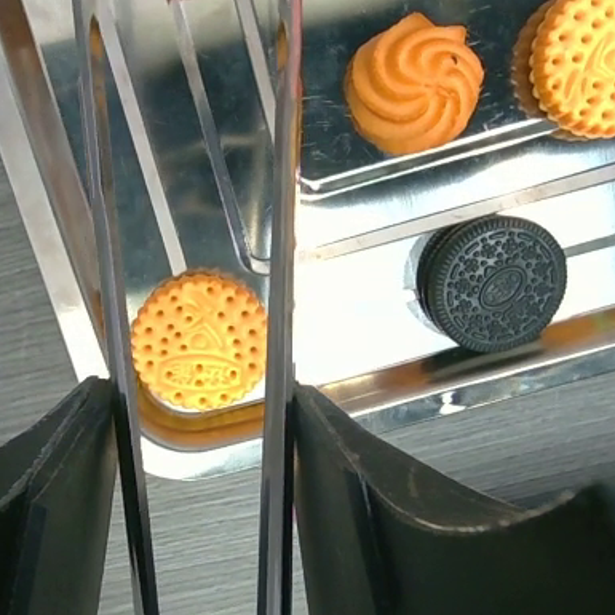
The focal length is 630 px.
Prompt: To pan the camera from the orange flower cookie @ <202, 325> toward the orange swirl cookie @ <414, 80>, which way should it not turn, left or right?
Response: Left

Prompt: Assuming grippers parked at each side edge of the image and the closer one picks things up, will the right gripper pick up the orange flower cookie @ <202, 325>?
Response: No

